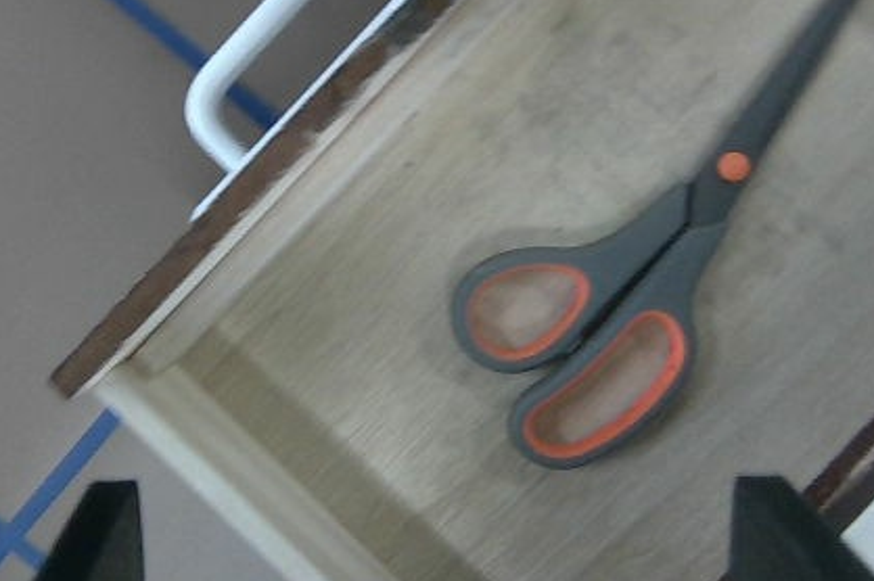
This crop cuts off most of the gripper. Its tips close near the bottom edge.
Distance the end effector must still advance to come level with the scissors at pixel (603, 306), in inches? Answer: 6.5
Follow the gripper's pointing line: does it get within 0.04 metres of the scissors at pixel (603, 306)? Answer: nope
